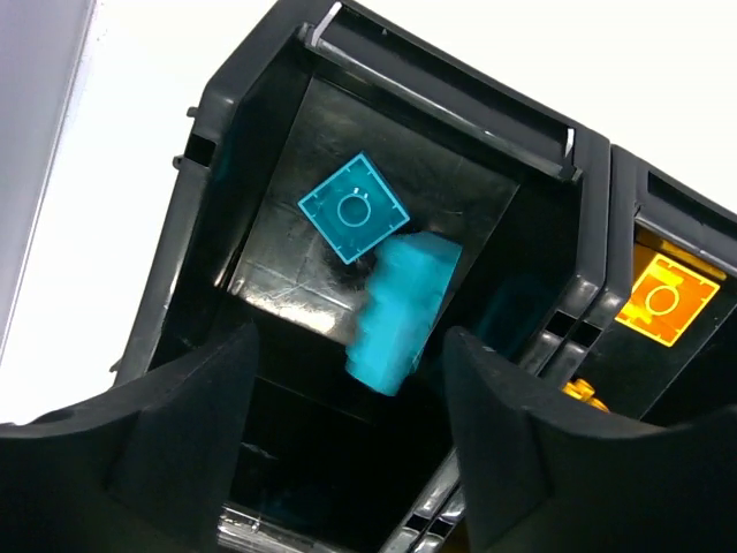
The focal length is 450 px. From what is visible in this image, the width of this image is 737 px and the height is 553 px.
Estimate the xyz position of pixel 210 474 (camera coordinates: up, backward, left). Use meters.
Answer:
(-0.045, -0.106, 0.036)

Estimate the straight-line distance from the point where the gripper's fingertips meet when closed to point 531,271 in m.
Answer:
0.066

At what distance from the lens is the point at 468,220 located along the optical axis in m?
0.198

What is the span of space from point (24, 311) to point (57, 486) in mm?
219

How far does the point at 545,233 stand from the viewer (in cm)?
15.4

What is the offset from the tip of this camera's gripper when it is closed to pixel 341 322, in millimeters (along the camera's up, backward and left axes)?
(-2, -69, 5)

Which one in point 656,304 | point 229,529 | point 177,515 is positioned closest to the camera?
point 177,515

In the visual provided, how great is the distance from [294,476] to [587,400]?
14.4 centimetres

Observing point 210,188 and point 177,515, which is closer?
point 177,515

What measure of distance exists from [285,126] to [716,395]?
22.2 centimetres

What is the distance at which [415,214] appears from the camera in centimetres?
19.8

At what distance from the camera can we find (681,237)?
0.155m

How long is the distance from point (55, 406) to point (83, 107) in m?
0.162

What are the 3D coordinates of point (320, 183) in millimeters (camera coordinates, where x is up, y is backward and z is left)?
(43, -194, 19)

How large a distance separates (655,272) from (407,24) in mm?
138

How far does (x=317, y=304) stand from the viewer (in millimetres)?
216

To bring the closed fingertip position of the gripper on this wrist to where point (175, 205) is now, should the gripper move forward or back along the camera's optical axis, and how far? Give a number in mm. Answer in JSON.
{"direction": "back", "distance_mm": 29}

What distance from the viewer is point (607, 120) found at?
0.596 ft

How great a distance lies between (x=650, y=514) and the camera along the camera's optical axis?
0.154 feet

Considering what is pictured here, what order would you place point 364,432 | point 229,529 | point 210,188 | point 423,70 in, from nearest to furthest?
point 210,188 < point 423,70 < point 229,529 < point 364,432

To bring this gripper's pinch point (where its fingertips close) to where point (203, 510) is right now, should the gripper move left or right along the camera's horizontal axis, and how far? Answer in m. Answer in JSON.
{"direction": "left", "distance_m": 0.031}

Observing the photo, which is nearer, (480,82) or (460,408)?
(460,408)

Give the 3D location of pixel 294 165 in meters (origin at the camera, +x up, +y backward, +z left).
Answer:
(0.050, -0.192, 0.030)

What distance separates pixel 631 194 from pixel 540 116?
0.128 ft

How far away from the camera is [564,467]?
0.058 m

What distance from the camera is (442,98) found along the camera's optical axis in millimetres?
139
